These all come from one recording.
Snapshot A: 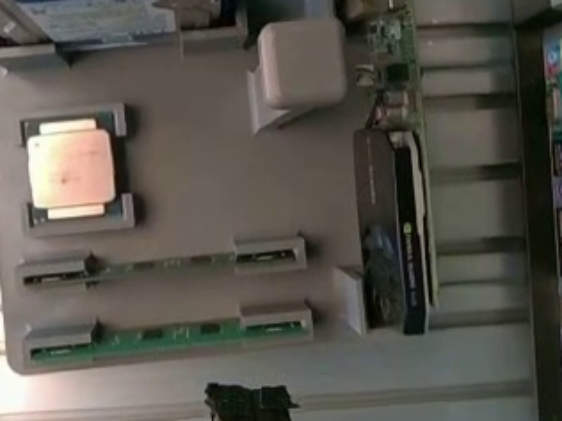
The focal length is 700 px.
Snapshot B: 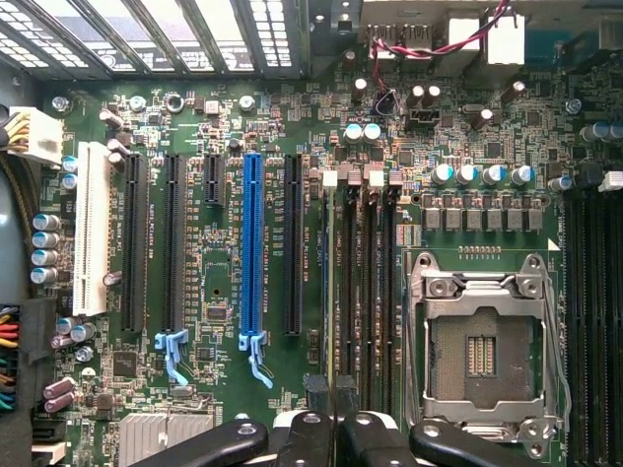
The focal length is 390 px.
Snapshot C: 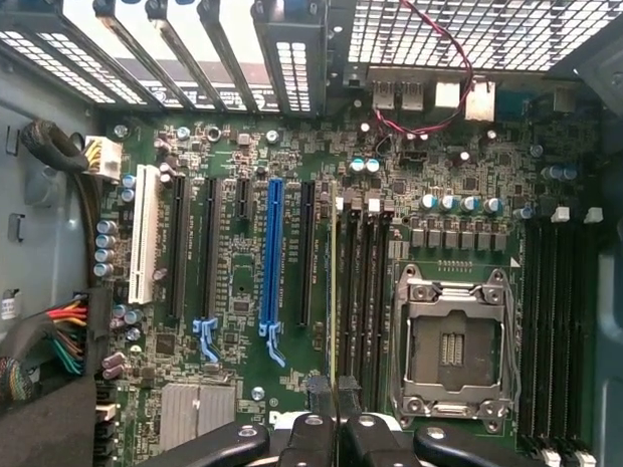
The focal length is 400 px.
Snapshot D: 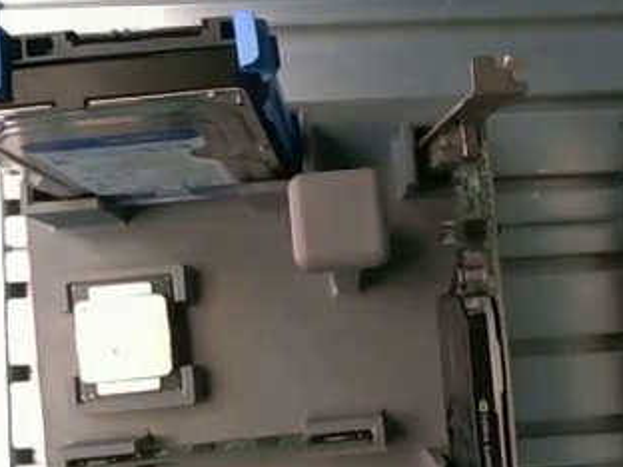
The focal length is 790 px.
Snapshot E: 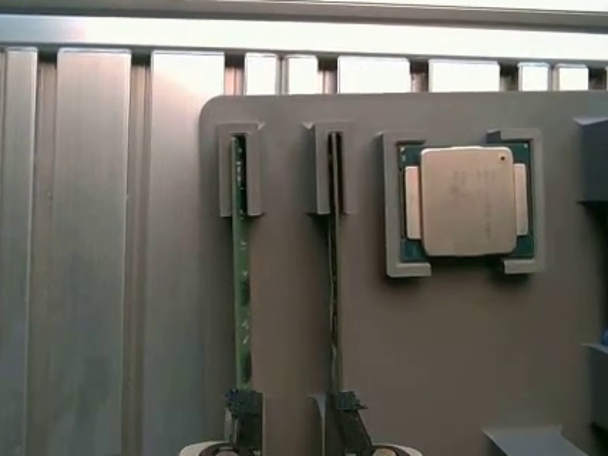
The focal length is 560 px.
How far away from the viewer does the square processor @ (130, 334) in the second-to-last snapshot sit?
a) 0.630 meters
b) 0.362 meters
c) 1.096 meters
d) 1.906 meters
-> b
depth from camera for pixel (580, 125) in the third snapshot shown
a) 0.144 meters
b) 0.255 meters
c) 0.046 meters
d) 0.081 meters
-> b
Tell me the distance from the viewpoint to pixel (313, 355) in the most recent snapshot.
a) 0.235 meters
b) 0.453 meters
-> a
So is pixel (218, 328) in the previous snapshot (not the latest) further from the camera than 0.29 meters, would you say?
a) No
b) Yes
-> b
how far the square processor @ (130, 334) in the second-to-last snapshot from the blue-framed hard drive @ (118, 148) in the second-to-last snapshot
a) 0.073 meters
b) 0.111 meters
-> b
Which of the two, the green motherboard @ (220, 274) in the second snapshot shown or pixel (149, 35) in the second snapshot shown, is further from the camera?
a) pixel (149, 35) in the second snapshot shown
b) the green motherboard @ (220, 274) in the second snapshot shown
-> b
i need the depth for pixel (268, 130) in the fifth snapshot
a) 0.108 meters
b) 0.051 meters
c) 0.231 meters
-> c
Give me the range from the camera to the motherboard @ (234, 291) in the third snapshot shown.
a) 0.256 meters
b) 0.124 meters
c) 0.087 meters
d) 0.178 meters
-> a
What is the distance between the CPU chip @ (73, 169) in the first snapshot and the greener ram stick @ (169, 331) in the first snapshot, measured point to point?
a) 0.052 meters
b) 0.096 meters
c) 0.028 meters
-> b
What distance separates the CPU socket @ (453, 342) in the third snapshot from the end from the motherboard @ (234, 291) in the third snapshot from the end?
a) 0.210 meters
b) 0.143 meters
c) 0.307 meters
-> b
